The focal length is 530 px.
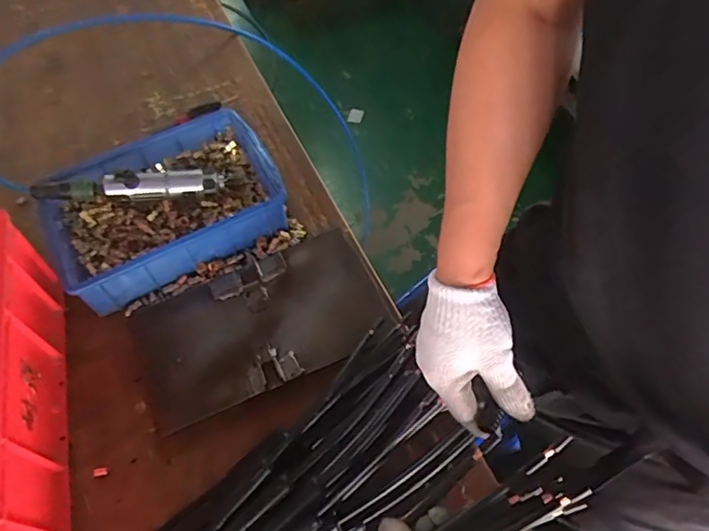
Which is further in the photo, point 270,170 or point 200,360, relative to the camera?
point 270,170

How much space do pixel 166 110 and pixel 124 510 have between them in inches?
25.09

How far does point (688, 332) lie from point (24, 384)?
0.614 metres

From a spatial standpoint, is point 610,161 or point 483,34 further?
point 483,34

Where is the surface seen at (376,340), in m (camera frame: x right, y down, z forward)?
(0.026, 0.088, 0.627)

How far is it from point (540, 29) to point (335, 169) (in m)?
1.477

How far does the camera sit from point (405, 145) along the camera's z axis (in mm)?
1928

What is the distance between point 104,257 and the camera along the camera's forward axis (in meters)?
0.720

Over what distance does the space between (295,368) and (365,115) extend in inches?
61.13

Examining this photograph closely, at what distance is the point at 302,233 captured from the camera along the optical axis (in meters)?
0.748

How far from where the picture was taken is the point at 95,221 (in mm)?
738

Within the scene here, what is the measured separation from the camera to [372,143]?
6.370 feet

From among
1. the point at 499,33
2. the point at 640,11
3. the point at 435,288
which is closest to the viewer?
the point at 640,11

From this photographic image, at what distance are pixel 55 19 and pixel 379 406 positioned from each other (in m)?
1.132

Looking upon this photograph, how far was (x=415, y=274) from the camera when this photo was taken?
1615 millimetres

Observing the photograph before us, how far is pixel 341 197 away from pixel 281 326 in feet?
3.812

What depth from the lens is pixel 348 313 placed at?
0.693 m

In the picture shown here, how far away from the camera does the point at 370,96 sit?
6.799 feet

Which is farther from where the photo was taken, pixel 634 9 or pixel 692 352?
pixel 692 352

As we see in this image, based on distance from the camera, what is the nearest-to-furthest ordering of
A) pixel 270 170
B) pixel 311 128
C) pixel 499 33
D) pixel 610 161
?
pixel 610 161 < pixel 499 33 < pixel 270 170 < pixel 311 128

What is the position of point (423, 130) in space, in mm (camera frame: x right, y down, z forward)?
(255, -502, 1978)

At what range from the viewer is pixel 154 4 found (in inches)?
44.55

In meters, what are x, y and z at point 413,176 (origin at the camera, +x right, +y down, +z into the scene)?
(0.202, -0.307, 1.830)
